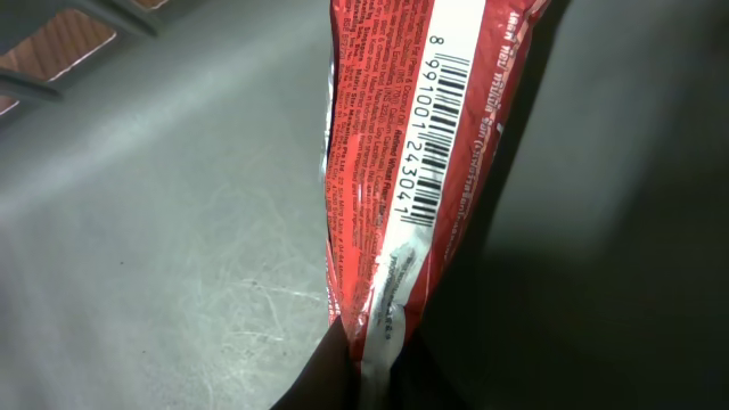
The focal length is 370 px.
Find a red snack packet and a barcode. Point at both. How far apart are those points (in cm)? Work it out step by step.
Red snack packet: pixel (431, 52), depth: about 6.8 cm
Barcode: pixel (444, 95), depth: about 6.8 cm
Difference in the image plane: about 0.8 cm
Depth difference = 6.8 - 6.8 = 0.0 cm
Total distance = sqrt(difference in the image plane^2 + depth difference^2) = sqrt(0.8^2 + 0.0^2) = 0.8 cm
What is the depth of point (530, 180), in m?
0.091
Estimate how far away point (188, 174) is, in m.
0.109
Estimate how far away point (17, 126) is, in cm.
10.9
